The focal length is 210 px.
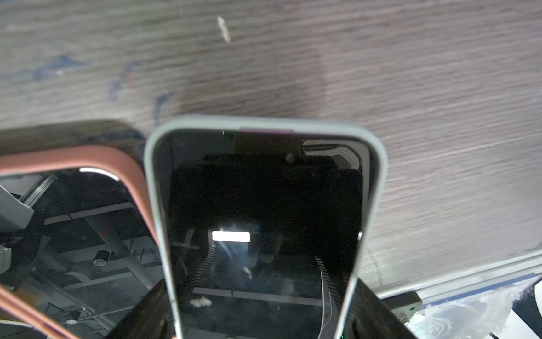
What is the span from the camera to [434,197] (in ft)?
0.449

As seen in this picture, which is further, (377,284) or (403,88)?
(377,284)

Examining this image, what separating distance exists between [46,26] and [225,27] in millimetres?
48

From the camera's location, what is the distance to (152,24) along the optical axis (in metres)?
0.060

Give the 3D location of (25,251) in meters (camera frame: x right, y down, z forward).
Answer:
(-0.106, 0.033, 0.090)

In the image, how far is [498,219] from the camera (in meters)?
0.175

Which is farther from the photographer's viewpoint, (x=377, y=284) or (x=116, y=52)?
(x=377, y=284)

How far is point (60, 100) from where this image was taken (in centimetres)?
6.6

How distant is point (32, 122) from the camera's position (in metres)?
0.068

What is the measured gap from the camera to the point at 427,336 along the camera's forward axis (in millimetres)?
278

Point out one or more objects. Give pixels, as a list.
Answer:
- pale-cased phone (266, 221)

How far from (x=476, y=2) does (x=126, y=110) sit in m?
0.124

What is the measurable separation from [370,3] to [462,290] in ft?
1.058

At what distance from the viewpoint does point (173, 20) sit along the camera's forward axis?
6.0 cm

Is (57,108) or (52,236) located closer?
(57,108)

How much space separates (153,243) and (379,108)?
0.119 meters

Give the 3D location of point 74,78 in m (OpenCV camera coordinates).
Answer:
(-0.060, -0.026, 0.063)

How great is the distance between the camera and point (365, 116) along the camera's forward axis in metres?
0.091
